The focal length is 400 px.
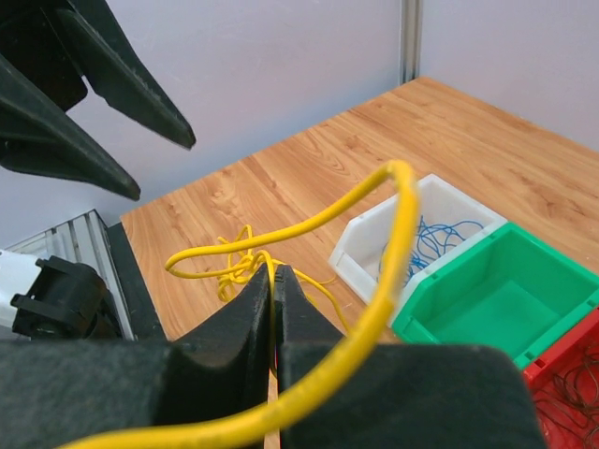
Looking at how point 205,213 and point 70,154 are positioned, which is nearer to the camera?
point 70,154

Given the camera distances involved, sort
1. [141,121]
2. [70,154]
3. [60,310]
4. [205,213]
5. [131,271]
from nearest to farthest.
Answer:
[70,154]
[141,121]
[60,310]
[131,271]
[205,213]

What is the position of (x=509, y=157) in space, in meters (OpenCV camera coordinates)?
(0.346, -0.110, 0.665)

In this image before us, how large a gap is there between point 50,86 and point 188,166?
23.02 inches

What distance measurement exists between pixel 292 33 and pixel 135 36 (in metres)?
0.276

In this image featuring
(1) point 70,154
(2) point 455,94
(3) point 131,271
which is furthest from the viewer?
(2) point 455,94

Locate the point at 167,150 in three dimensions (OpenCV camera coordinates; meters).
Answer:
(-0.242, -0.136, 0.729)

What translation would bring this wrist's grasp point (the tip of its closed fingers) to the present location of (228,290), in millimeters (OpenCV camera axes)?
(-89, 72, 404)

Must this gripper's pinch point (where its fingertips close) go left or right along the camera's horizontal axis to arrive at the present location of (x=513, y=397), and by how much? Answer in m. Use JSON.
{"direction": "right", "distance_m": 0.025}

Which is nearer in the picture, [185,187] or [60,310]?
[60,310]

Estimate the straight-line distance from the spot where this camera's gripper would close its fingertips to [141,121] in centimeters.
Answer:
10.8

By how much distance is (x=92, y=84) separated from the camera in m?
0.200

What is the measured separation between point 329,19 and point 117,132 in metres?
0.438

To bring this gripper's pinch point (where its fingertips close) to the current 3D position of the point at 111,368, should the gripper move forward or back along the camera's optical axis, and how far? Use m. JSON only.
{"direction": "back", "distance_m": 0.117}

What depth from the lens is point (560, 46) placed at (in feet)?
2.035

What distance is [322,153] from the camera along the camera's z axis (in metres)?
0.748

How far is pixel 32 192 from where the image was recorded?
656 millimetres

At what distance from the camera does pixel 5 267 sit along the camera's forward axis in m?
0.392

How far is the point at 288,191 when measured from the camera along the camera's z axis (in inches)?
27.03

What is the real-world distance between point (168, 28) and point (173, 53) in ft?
0.126

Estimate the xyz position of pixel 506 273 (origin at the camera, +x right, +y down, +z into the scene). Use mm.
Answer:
(254, 60, 495)

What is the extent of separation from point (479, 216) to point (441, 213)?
0.062 meters

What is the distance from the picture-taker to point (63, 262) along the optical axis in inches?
16.68

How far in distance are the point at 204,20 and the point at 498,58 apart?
1.701ft

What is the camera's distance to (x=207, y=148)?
77.0 centimetres

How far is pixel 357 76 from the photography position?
858mm

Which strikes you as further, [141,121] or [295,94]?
[295,94]
